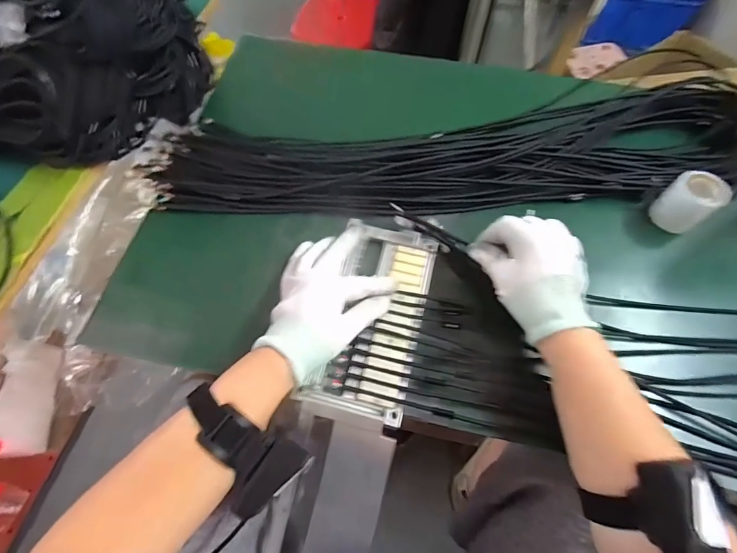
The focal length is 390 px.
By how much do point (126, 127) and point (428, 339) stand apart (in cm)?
42.6

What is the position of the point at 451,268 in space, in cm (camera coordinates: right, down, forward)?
(8.9, -0.8, 42.8)

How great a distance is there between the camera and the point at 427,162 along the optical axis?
45.7 cm

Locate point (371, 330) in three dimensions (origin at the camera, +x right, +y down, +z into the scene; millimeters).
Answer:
(3, 54, 392)

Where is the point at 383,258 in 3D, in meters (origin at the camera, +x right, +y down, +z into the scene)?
(0.015, -0.019, 0.430)

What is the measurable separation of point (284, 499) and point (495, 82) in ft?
2.233

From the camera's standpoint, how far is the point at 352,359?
0.384m

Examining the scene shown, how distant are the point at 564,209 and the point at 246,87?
499 millimetres

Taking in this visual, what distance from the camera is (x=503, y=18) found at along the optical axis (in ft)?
6.563

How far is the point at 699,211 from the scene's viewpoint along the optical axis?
434 mm

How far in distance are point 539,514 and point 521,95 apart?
607mm

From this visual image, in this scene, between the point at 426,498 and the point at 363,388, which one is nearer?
the point at 363,388

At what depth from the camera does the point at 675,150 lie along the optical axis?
500 mm

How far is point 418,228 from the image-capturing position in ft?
1.442

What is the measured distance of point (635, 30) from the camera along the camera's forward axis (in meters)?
1.700

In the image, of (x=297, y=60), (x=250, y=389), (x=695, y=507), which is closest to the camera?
(x=695, y=507)

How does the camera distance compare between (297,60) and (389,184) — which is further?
(297,60)

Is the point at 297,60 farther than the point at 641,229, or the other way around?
the point at 297,60

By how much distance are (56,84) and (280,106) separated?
33.4 cm

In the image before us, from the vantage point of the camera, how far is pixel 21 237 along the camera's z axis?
415 millimetres

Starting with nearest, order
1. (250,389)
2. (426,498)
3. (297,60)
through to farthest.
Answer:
(250,389) → (297,60) → (426,498)

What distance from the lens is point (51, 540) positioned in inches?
9.76

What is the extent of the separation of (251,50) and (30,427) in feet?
2.312
